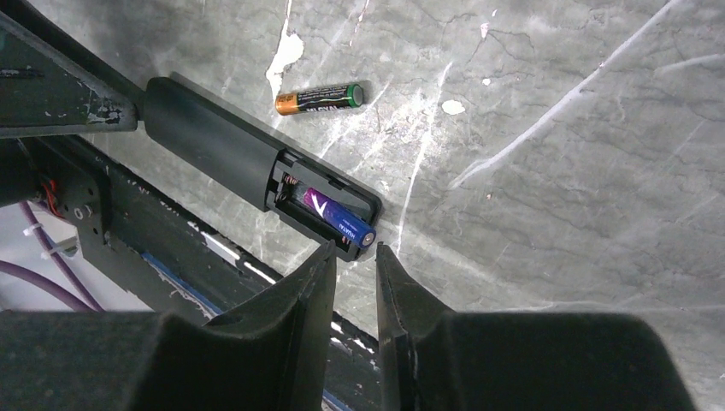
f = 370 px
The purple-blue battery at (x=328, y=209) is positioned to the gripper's left.
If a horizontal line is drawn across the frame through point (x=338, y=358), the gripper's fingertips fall above it.
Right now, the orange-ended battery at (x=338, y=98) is 6 cm from the gripper tips.
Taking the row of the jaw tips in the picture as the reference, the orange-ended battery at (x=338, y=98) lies above it.
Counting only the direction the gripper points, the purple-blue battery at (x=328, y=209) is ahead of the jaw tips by 3 cm.
